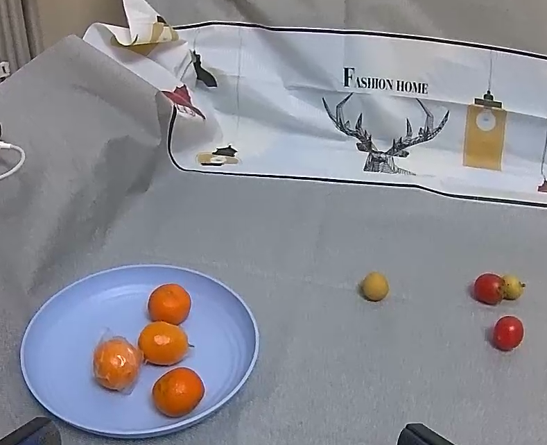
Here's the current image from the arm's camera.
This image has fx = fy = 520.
Given the point at x=448, y=378 and the point at x=304, y=100, the farther one from the lens is the point at x=304, y=100.
The distance between the lens and the point at x=150, y=71 is 68.6 cm.
The depth at the point at x=466, y=296 is 51.4 cm.
Compared with the point at x=143, y=103, the point at x=315, y=61 is farther from the lens by 14.0 cm.
